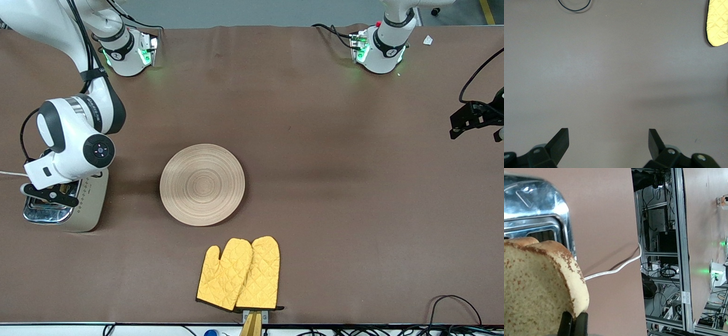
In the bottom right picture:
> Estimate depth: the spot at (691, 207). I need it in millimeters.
1421 mm
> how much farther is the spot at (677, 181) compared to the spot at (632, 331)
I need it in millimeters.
511 mm
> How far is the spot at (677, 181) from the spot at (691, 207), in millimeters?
227 mm
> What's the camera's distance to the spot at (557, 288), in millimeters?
149 mm
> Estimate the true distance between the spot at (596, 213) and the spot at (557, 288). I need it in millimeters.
455 mm
